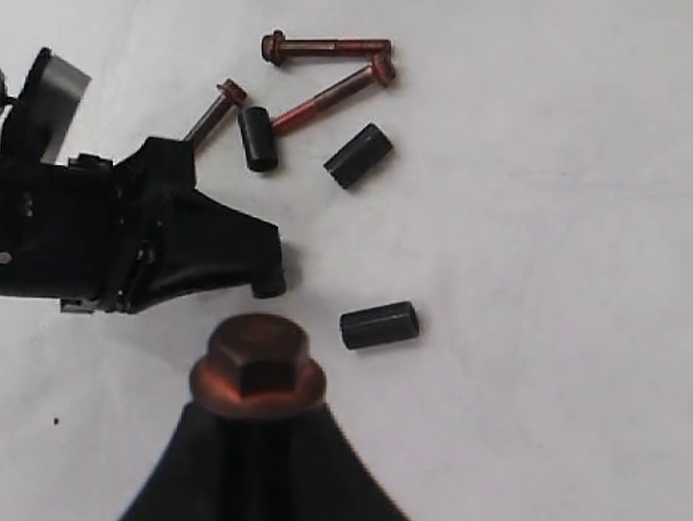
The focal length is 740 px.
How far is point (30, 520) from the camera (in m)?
0.413
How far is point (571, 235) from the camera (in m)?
0.329
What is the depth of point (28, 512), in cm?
41.5
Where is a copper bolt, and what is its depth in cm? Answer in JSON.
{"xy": [382, 73], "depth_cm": 38.1}
